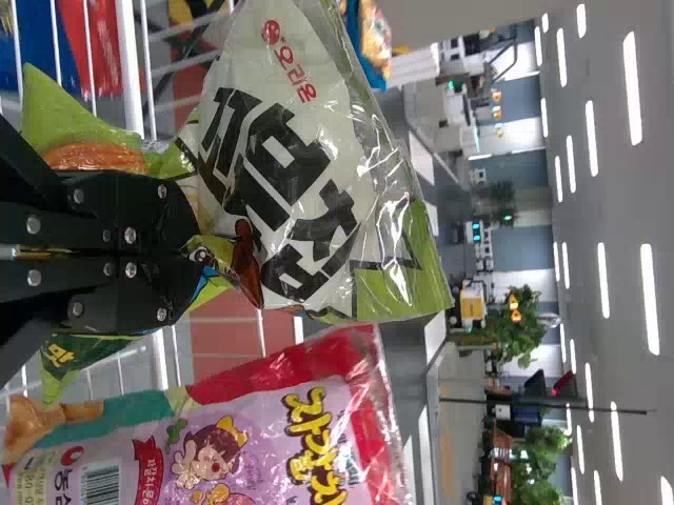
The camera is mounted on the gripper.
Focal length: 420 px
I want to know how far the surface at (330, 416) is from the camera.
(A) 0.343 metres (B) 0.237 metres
B
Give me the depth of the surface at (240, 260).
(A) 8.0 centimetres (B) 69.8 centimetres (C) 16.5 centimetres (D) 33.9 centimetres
C
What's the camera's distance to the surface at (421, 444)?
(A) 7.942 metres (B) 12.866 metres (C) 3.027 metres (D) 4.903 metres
D
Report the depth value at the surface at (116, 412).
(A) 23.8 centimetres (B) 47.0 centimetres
A
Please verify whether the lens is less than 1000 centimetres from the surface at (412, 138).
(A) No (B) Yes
B
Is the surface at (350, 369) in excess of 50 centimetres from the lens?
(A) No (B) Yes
A
